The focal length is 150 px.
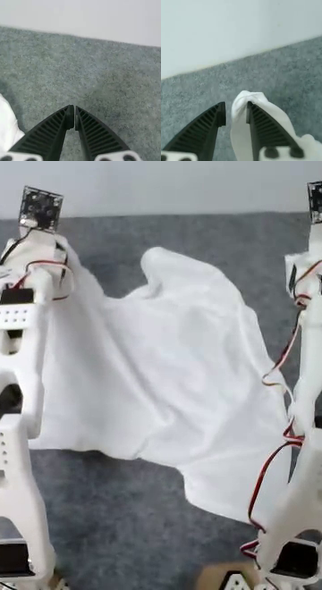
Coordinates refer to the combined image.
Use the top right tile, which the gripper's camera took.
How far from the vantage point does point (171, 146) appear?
0.266 feet

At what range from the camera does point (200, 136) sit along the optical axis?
90 mm

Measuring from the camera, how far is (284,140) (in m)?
0.087

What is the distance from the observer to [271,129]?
0.097 m

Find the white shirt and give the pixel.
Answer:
[252, 97]

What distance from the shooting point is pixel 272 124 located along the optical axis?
0.334 ft

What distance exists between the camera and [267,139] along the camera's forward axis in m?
0.088

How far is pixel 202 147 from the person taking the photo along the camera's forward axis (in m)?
0.083
